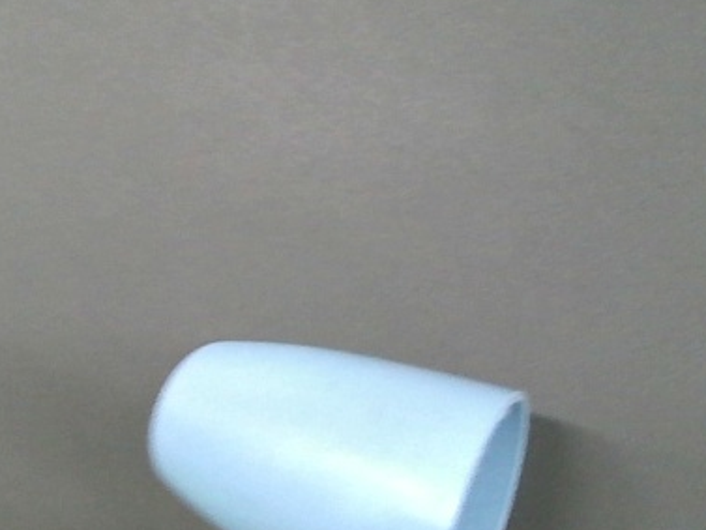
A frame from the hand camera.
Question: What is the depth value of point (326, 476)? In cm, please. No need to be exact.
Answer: 19 cm

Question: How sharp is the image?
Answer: Soft and slightly blurry

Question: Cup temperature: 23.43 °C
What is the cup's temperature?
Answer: 23.43 °C

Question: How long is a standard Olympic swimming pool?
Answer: An Olympic swimming pool is 50 metres long.

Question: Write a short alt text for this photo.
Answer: A light blue cup lies on its side on a plain grey surface.

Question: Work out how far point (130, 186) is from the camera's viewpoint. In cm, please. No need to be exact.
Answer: 30 cm

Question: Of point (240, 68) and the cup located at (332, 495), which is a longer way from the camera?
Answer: Point (240, 68)

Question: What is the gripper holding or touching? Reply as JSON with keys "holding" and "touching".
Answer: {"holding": null, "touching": null}

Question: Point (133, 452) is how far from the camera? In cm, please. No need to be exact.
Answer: 29 cm

